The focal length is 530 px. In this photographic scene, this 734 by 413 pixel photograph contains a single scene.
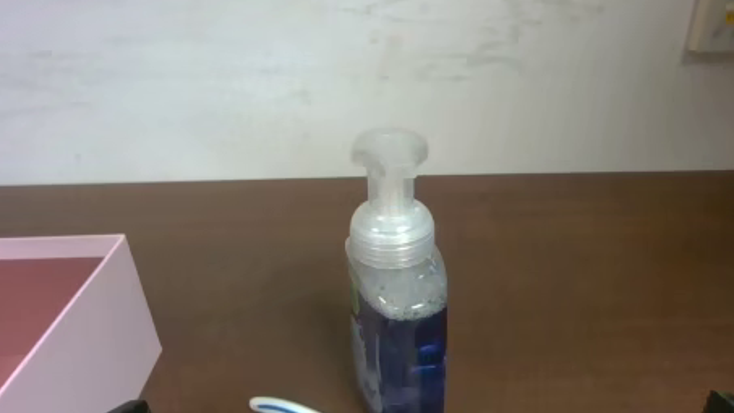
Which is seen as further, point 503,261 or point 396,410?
point 503,261

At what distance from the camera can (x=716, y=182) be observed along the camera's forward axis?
58.9 centimetres

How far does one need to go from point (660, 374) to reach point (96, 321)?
13.25 inches

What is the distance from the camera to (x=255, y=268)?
0.463 metres

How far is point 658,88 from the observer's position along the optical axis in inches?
22.67

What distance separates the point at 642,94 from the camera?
0.581m

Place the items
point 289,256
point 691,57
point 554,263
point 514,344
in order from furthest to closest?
1. point 691,57
2. point 289,256
3. point 554,263
4. point 514,344

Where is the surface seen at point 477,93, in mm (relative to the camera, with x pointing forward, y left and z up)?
(587, -124, 126)

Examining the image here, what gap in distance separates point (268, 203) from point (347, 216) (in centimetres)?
9.4

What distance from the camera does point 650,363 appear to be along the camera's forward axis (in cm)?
33.0

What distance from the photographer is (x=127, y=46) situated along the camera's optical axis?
57.9 cm

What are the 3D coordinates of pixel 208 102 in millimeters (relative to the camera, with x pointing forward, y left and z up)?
(604, 174, 114)

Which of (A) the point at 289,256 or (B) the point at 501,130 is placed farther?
(B) the point at 501,130

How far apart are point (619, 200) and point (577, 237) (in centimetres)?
10.9

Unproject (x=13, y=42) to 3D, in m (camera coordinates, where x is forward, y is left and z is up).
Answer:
(0.582, 0.364, 0.168)

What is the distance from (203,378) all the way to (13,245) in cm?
13.8

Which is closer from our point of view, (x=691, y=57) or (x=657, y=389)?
(x=657, y=389)

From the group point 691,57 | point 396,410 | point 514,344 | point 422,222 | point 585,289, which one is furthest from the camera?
point 691,57

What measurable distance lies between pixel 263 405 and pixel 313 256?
0.182m

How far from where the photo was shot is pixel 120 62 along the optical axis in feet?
1.927

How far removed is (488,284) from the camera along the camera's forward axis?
0.423m

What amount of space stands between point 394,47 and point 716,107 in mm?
380

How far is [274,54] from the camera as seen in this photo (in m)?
0.577
